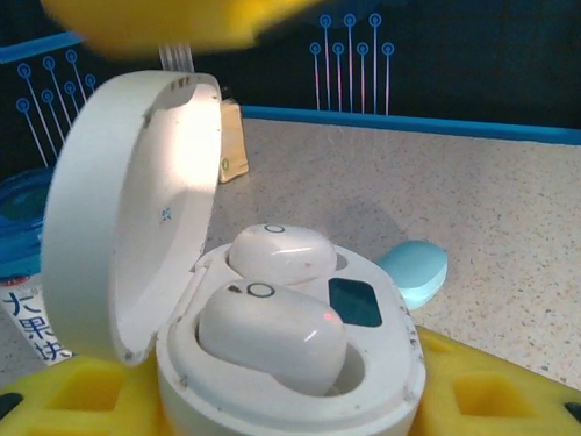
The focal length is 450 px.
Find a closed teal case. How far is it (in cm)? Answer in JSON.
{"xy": [415, 269], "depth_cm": 31.2}
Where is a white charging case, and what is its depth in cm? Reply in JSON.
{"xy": [262, 402], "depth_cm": 5.2}
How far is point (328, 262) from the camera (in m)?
0.08
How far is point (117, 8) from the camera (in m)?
0.07
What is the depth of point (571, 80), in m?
0.55
